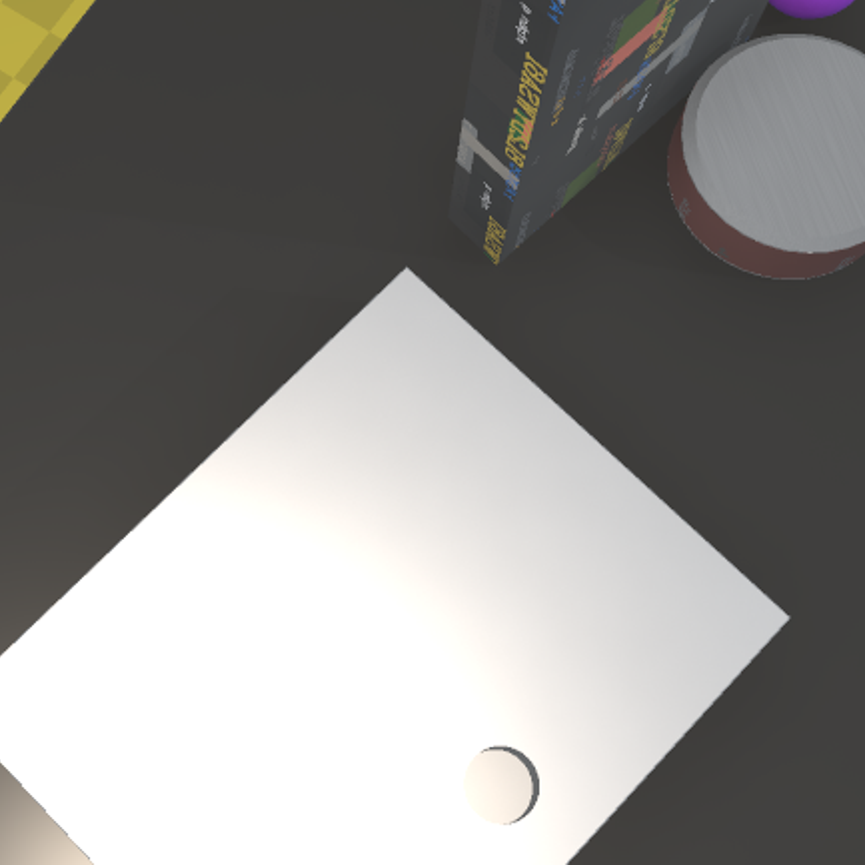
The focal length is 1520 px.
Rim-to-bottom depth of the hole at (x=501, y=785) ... 0.019 m
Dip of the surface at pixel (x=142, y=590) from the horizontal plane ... 0 deg
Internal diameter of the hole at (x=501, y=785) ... 0.023 m
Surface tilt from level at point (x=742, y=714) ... 0 deg
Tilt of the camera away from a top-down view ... 15 deg
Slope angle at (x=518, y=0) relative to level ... 90 deg
